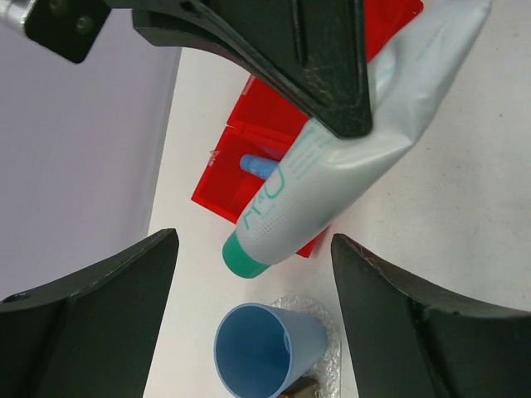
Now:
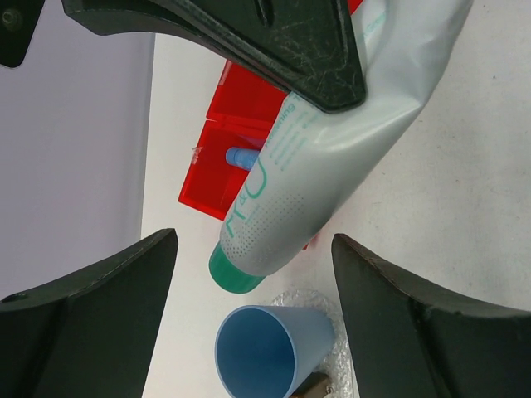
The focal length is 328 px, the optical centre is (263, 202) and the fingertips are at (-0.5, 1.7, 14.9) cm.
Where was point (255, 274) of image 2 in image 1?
[262, 262]
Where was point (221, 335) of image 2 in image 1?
[222, 328]
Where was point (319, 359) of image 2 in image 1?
[311, 364]
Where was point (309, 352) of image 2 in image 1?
[302, 355]
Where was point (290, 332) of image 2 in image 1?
[288, 332]
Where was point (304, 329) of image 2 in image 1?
[300, 332]
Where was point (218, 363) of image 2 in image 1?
[217, 355]
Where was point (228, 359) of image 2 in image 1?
[227, 352]
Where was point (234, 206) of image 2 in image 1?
[251, 204]
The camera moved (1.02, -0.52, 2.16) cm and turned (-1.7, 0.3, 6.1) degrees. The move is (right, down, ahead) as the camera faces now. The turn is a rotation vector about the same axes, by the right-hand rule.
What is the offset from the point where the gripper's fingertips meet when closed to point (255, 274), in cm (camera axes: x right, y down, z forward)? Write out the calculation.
In image 1: (262, 262)
Lens distortion: small
Corrected for the turn = (262, 262) rotated by (1.7, -0.3, -6.1) degrees = (266, 252)
Shift in y = 252 - 274 = -22 px
Pixels from centre = 252 - 202 = 50 px
Depth = (focal length * move down - pixels from centre * move ahead) / shift = (328 * (-0.52) - 50 * 2.16) / (-22) = (-170.56 - 108) / (-22) = -278.56 / (-22) = 12.7 cm
Right of the camera = (x - centre x) * depth / focal length = (255 - 263) * 12.7 / 328 = -0.3 cm
Down from the camera = (y - centre y) * depth / focal length = (274 - 202) * 12.7 / 328 = 2.8 cm
From the fingertips = (right, down, depth) - fingertips = (-0.3, 2.8, 12.7) - (-0.5, 1.7, 14.9) = (0.2, 1.1, -2.2) cm
Between the fingers? maybe
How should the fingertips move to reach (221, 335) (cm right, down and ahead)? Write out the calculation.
In image 1: (222, 328)
Lens distortion: small
Corrected for the turn = (222, 328) rotated by (1.7, -0.3, -6.1) degrees = (234, 321)
Shift in y = 321 - 335 = -14 px
Pixels from centre = 321 - 202 = 119 px
Depth = (focal length * move down - pixels from centre * move ahead) / shift = (328 * (-0.52) - 119 * 2.16) / (-14) = (-170.56 - 257.04) / (-14) = -427.6 / (-14) = 30.5 cm
Right of the camera = (x - centre x) * depth / focal length = (221 - 263) * 30.5 / 328 = -3.9 cm
Down from the camera = (y - centre y) * depth / focal length = (335 - 202) * 30.5 / 328 = 12.4 cm
From the fingertips = (right, down, depth) - fingertips = (-3.9, 12.4, 30.5) - (-0.5, 1.7, 14.9) = (-3.4, 10.7, 15.6) cm
Between the fingers? no
